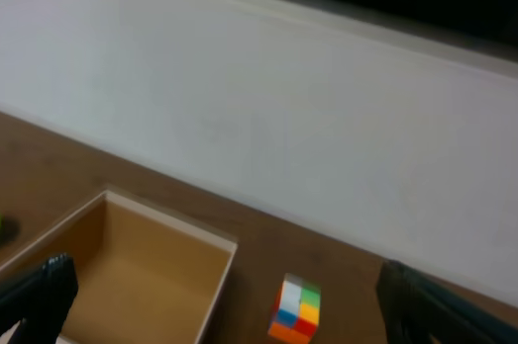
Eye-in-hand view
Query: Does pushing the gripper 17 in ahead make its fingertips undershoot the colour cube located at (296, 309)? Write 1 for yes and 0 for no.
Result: 0
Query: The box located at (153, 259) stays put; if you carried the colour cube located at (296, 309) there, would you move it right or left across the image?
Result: left
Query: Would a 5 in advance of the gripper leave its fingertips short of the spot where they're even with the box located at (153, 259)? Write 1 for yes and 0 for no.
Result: 1
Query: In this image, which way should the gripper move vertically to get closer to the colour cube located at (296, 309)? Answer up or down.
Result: down
